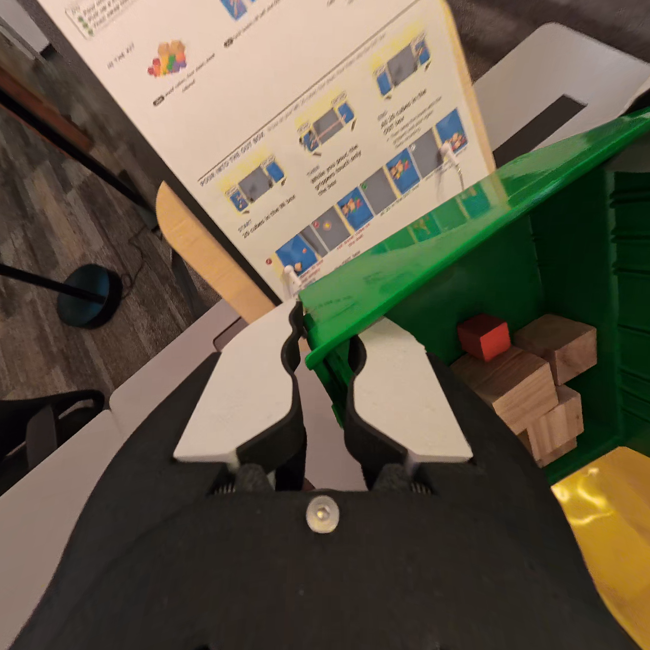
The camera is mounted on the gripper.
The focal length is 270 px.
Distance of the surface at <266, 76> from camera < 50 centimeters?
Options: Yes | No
Yes
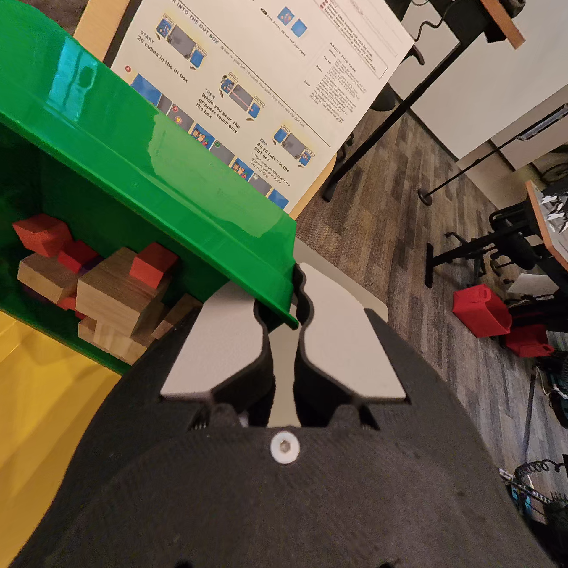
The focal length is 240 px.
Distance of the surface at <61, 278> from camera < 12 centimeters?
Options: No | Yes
No
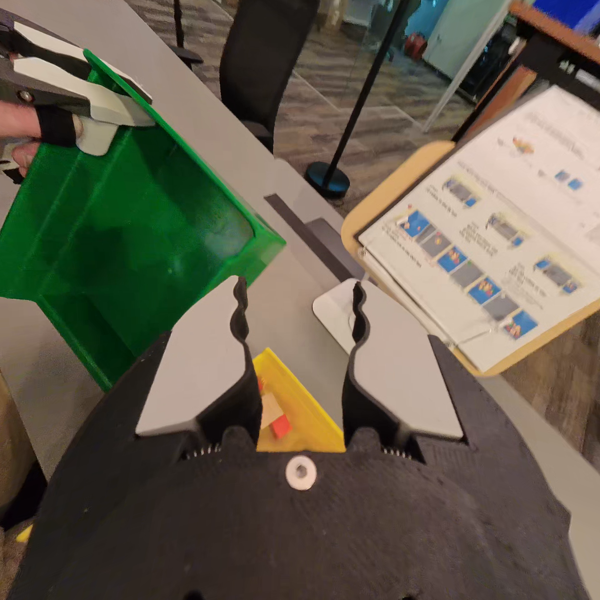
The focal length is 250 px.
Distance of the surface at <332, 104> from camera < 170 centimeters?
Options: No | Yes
No
